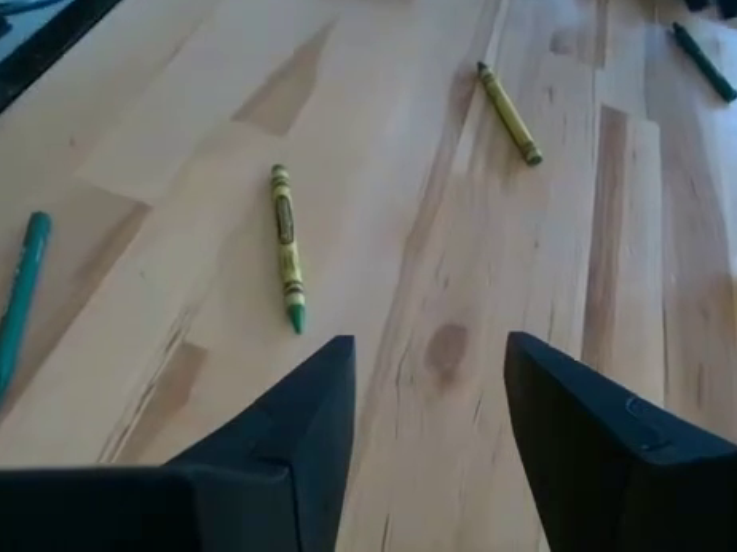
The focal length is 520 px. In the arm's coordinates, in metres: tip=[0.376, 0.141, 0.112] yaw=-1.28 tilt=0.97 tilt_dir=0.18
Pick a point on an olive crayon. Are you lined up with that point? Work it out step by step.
Olive crayon: pixel (279, 176)
Where the gripper would land if lowered straight down: (358, 476)
Error right in the picture ≈ -0.046 m
Error up in the picture ≈ 0.140 m
Picture right, in the arm's axes = (cos(yaw), sin(yaw)) = (cos(-1.28), sin(-1.28)) = (0.287, -0.958)
Picture up, in the arm's axes = (-sin(yaw), cos(yaw)) = (0.958, 0.287)
Move = error right × picture right + error up × picture up = -0.046 × (0.287, -0.958) + 0.140 × (0.958, 0.287) = (0.121, 0.084) m
Goal = tip + move = (0.376, 0.141) + (0.121, 0.084) = (0.497, 0.225) m
Length of the move = √(0.121² + 0.084²) = 0.147 m
Lined up (within 0.02 m)? 0.147 ≥ 0.02, so no
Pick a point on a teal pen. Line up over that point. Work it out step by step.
Teal pen: pixel (7, 345)
Where the gripper would land if lowered straight down: (358, 476)
Error right in the picture ≈ -0.139 m
Error up in the picture ≈ 0.041 m
Picture right, in the arm's axes = (cos(yaw), sin(yaw)) = (cos(-1.28), sin(-1.28)) = (0.287, -0.958)
Picture up, in the arm's axes = (-sin(yaw), cos(yaw)) = (0.958, 0.287)
Move = error right × picture right + error up × picture up = -0.139 × (0.287, -0.958) + 0.041 × (0.958, 0.287) = (-0.001, 0.145) m
Goal = tip + move = (0.376, 0.141) + (-0.001, 0.145) = (0.375, 0.286) m
Length of the move = √((-0.001)² + 0.145²) = 0.145 m
Lined up before the move (within 0.02 m)? 0.145 ≥ 0.02, so no
